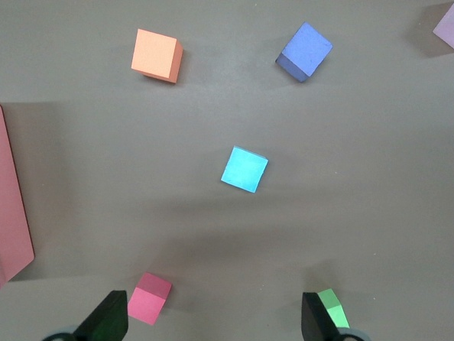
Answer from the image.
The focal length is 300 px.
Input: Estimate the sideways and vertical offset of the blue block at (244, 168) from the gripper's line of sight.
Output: Translate 2.7 centimeters to the right and 6.3 centimeters up.
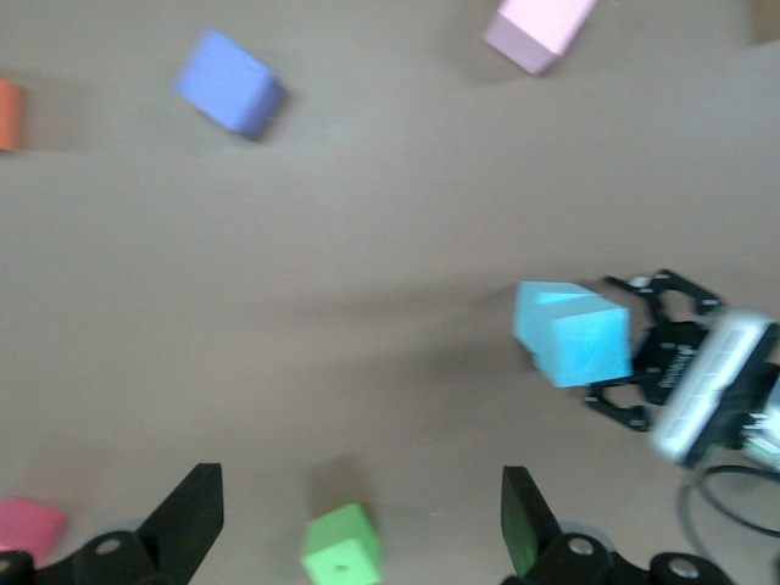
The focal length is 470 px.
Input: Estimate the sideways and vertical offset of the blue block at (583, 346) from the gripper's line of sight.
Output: Translate 16.5 centimeters to the right and 0.3 centimeters up.
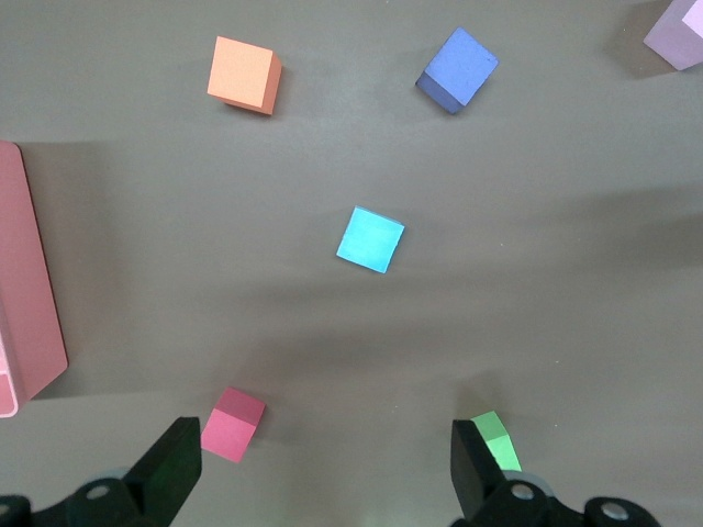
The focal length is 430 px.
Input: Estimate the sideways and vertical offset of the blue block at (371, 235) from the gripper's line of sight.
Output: Translate 2.9 centimeters to the right and 7.1 centimeters up.
